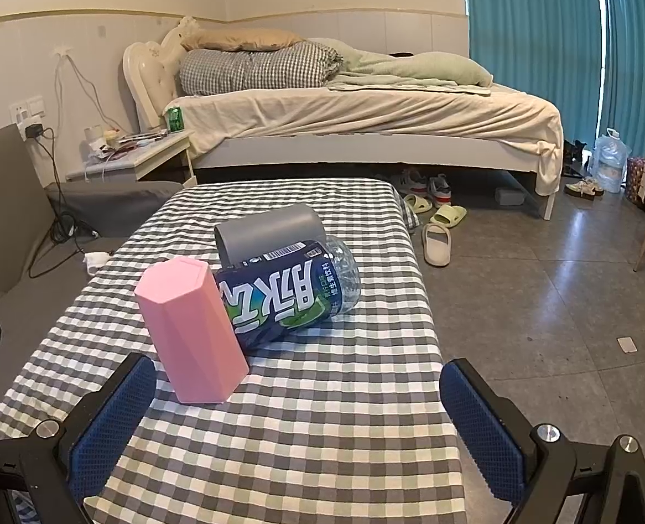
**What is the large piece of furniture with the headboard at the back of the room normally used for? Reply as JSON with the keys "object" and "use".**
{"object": "bed", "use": "sleeping or resting"}

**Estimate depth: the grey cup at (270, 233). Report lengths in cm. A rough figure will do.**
Maybe 32 cm.

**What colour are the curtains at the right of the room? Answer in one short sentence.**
The curtains are teal blue.

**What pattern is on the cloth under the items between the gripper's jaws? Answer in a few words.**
Black and white checks

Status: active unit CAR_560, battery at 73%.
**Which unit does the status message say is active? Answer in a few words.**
CAR_560

